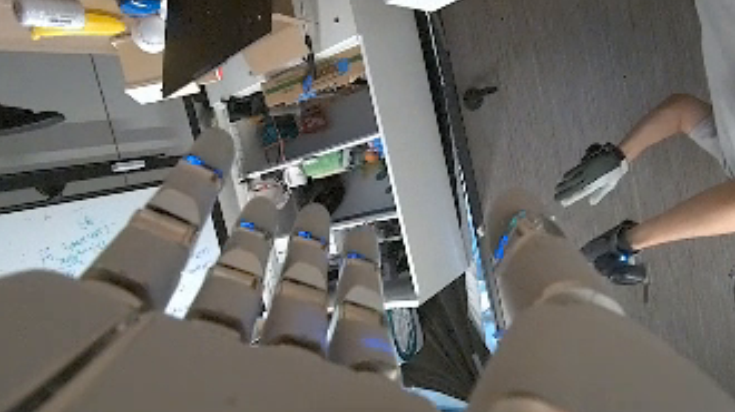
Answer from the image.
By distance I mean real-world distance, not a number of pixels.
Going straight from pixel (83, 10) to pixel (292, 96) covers 1.21 m.
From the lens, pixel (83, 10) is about 0.94 m away.
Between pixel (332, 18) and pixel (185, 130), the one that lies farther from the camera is pixel (185, 130).
